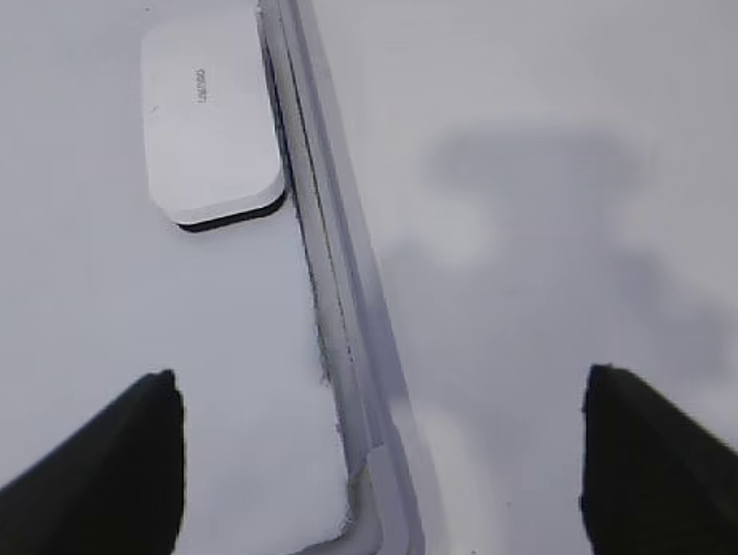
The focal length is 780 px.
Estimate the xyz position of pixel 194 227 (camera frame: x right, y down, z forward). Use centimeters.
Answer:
(-8.2, -2.3, 37.0)

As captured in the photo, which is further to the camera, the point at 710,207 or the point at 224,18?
the point at 224,18

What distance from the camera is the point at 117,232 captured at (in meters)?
0.38

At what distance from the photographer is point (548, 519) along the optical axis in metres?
0.29

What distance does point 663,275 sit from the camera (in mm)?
333

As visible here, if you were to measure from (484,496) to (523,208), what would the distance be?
0.440 feet

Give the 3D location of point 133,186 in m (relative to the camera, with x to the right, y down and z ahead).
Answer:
(-0.116, -0.045, 0.389)

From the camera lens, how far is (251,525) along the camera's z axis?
0.954 feet

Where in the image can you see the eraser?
[203, 117]

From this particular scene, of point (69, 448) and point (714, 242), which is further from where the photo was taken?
point (714, 242)

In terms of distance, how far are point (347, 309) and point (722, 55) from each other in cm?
23.7

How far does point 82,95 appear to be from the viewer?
0.43 m

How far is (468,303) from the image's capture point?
0.34m

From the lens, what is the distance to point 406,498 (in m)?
0.29

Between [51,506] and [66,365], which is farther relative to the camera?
[66,365]

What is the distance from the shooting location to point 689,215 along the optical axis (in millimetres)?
348

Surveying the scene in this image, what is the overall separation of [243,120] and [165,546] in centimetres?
28.5
